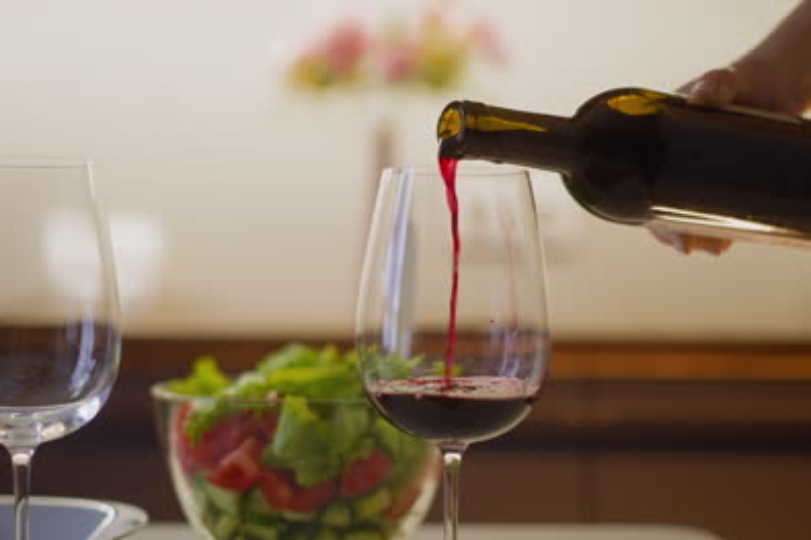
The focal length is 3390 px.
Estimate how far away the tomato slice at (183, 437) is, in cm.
183.3
